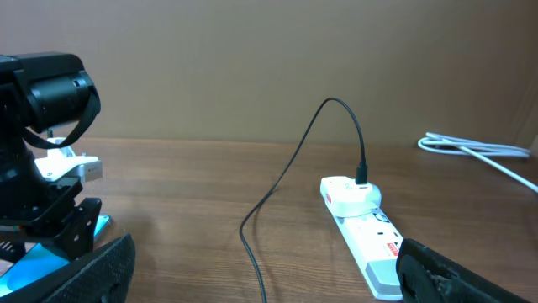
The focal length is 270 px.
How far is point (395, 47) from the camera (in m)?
0.550
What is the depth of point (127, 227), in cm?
37.4
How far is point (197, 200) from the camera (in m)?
0.432
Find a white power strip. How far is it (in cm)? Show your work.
Pixel: (372, 236)
Endpoints: (348, 246), (392, 223)
Apparent size = sqrt((392 - 348)^2 + (246 - 223)^2) = 50 px
Actual size: about 6.5 cm
Distance = focal length * actual size / apparent size = 270 * 6.5 / 50 = 35.1 cm
